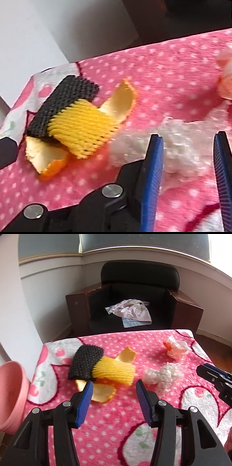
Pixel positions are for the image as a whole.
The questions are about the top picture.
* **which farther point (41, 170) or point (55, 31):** point (55, 31)
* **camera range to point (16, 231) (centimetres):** 7.3
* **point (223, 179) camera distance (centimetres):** 9.1
